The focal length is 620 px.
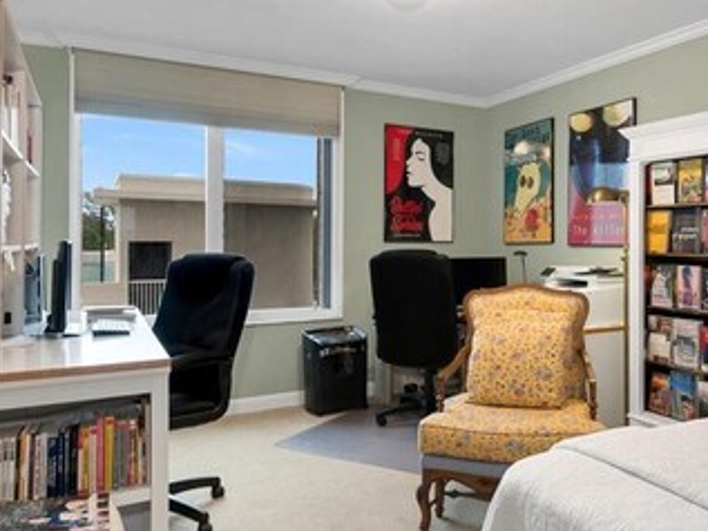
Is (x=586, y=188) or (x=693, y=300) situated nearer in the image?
(x=693, y=300)

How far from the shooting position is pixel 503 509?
1.59 metres

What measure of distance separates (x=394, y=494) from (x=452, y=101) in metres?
3.33

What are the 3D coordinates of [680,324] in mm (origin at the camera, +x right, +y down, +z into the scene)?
(1707, 309, 2974)

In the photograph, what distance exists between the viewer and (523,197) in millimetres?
4755

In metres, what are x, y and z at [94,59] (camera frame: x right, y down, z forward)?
(-1.53, -1.26, 4.21)

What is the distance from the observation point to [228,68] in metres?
4.45

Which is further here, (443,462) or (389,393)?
(389,393)

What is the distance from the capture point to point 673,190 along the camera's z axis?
118 inches

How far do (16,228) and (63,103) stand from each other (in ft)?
5.21

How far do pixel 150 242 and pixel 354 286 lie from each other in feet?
4.96

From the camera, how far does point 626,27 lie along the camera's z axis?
3353 mm

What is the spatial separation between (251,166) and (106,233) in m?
1.05

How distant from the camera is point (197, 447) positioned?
3900 mm

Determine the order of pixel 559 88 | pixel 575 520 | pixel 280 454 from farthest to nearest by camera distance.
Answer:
1. pixel 559 88
2. pixel 280 454
3. pixel 575 520

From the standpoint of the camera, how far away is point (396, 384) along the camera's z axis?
16.0 ft

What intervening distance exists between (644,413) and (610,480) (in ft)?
6.33

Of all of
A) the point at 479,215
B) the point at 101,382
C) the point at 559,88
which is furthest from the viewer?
the point at 479,215

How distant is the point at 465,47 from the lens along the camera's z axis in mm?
3910

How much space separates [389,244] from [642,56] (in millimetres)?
2323

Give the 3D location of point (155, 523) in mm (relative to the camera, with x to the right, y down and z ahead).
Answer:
(-610, 829, 2128)

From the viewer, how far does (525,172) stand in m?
4.73

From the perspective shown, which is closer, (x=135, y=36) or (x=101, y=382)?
(x=101, y=382)
